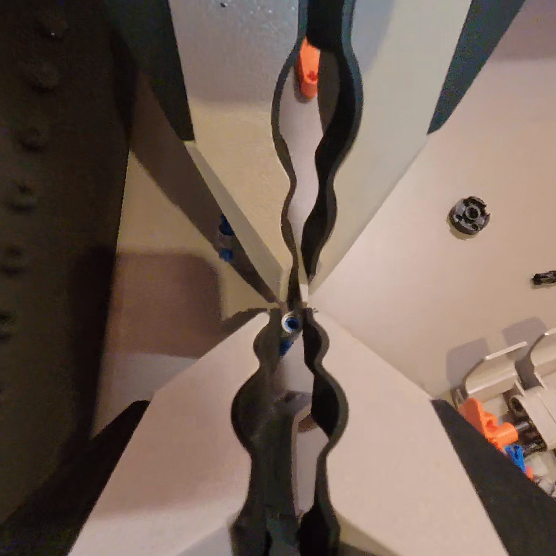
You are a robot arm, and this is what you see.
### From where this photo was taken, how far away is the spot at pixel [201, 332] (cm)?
16.9

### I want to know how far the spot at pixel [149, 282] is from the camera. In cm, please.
17.3

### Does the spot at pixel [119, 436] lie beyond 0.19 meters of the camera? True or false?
false

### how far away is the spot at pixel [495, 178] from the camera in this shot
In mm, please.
212

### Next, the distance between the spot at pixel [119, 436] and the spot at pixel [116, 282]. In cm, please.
9.9

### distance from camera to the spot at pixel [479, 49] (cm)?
10.9

